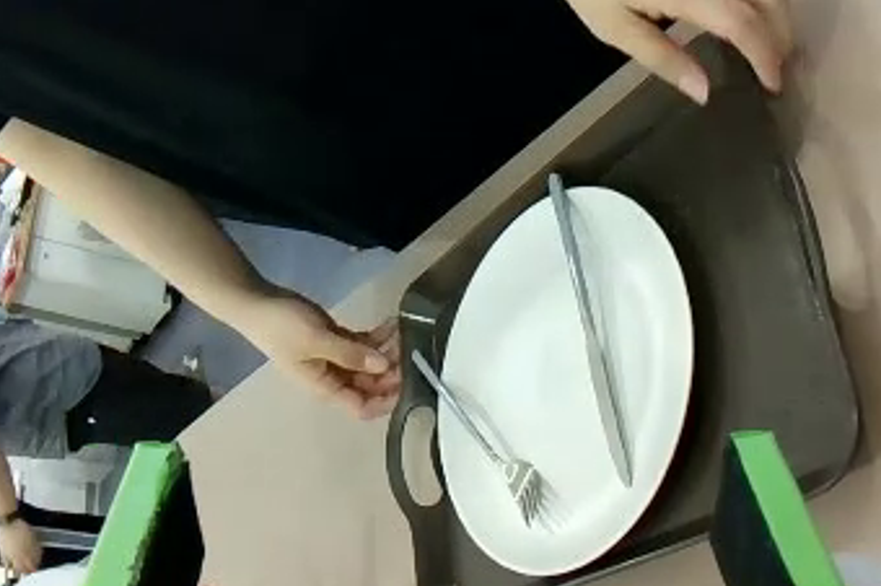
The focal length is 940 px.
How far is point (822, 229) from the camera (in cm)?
49.2
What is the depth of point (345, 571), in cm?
81.7
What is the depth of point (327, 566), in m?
0.848
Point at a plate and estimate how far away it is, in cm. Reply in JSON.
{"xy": [514, 361], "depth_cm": 66.3}
